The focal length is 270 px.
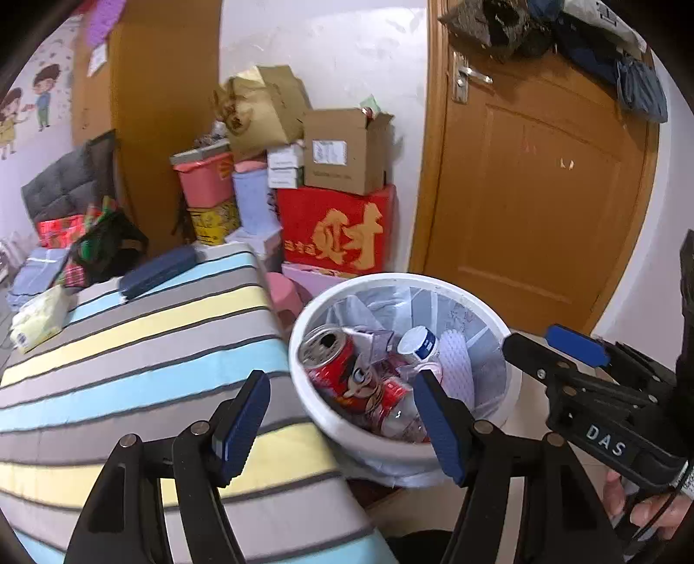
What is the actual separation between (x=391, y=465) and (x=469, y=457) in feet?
0.506

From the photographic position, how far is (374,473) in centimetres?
21.2

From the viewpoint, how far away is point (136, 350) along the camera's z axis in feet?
0.792

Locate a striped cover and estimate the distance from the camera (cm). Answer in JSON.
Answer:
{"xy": [129, 347], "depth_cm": 24.4}

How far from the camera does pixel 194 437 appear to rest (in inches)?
2.62

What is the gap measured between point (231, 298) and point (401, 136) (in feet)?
2.552

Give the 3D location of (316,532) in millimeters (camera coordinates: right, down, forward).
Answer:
(-18, 149, 127)

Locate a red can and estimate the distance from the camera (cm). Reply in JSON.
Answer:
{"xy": [336, 369], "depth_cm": 20.5}

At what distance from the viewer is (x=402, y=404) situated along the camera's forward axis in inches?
9.43

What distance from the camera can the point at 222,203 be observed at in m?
0.933

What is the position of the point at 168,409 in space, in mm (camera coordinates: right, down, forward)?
(-159, 95, 191)

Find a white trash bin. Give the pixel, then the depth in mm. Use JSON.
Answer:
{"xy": [342, 434], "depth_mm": 183}

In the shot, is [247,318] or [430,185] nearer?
[247,318]

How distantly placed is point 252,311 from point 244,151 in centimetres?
77.2

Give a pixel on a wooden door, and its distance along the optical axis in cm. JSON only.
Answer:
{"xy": [541, 195], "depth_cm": 63.0}

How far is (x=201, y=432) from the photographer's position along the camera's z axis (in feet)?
0.227

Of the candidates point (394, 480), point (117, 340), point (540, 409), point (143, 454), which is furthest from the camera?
point (540, 409)

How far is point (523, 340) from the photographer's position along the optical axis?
129 mm

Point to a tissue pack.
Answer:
(37, 321)

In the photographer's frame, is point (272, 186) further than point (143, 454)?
Yes

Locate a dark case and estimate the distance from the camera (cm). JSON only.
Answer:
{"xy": [158, 270], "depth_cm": 33.5}

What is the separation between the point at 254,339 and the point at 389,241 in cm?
78.2

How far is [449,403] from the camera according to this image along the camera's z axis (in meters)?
0.087
